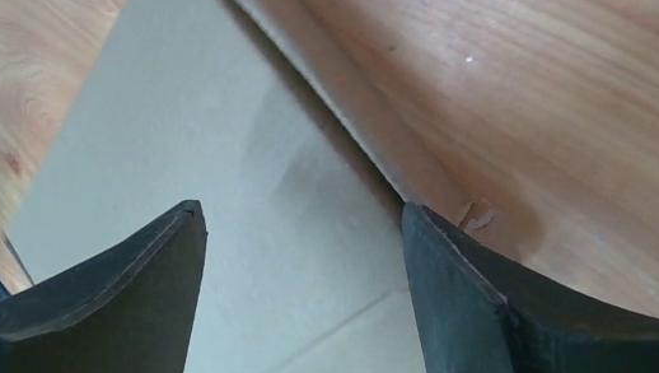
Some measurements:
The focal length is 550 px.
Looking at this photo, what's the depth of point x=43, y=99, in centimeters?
29.2 centimeters
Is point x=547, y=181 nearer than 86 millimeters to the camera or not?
no
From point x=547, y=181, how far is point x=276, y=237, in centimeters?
8.4 centimeters
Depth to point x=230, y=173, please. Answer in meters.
0.178 meters
